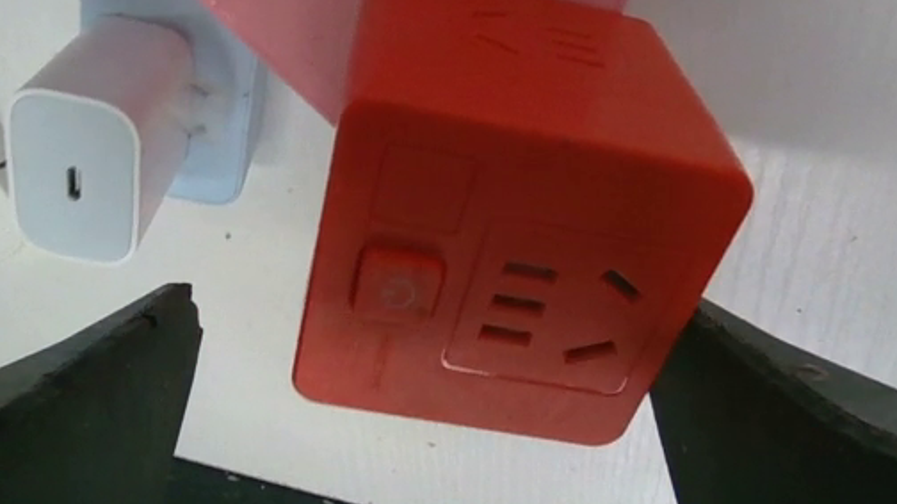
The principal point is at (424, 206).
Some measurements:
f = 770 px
where is the charger relative to the camera? answer as x, y, z in centimetres, using x right, y up, z backward.
(-6.7, 1.4, -15.6)

